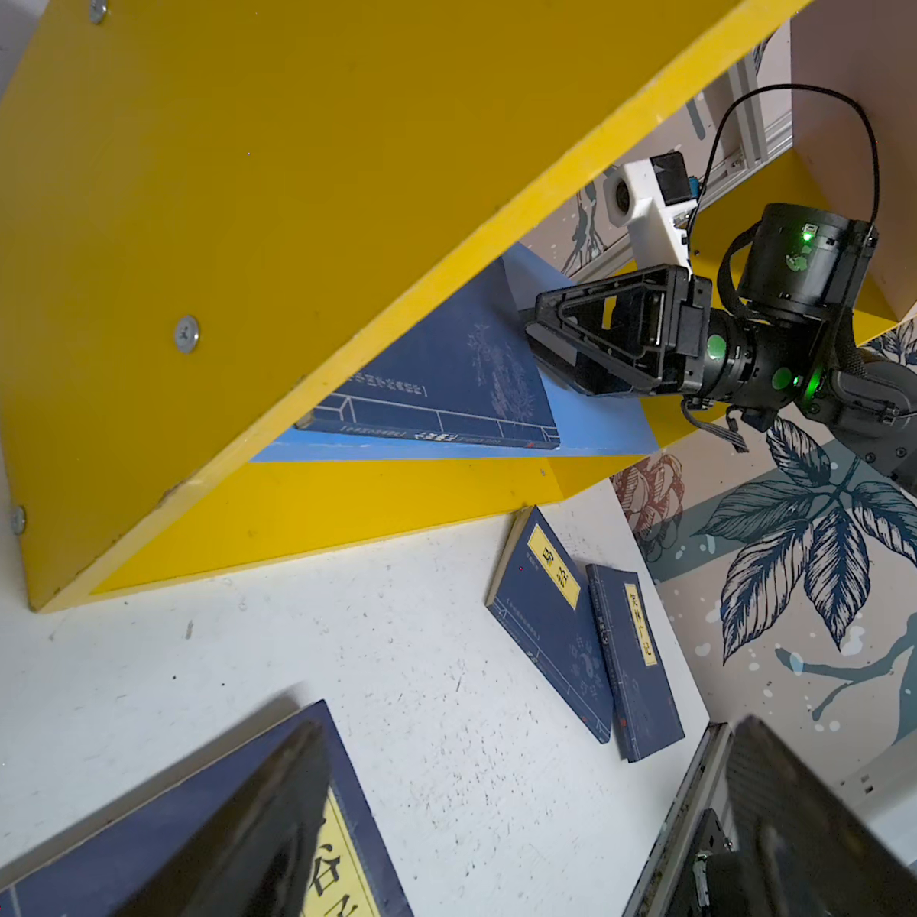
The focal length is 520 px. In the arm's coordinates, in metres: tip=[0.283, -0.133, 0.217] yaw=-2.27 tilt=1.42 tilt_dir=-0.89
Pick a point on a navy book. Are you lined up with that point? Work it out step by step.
Navy book: pixel (537, 603)
Going straight down, the gripper lands: below the image
Offset right in the image ≈ 0.259 m
Offset up in the image ≈ 0.243 m
Image right, in the arm's axes = (cos(yaw), sin(yaw)) = (cos(-2.27), sin(-2.27)) = (-0.644, -0.765)
Image up, in the arm's axes = (-sin(yaw), cos(yaw)) = (0.765, -0.644)
Move = offset right · image right + offset up · image up = 0.259 · (-0.644, -0.765) + 0.243 · (0.765, -0.644) = (0.019, -0.355) m
Target = tip + move = (0.283, -0.133) + (0.019, -0.355) = (0.302, -0.488) m
Length of the move = √(0.019² + (-0.355)²) = 0.356 m
Lined up (within 0.02 m)? 0.356 ≥ 0.02, so no
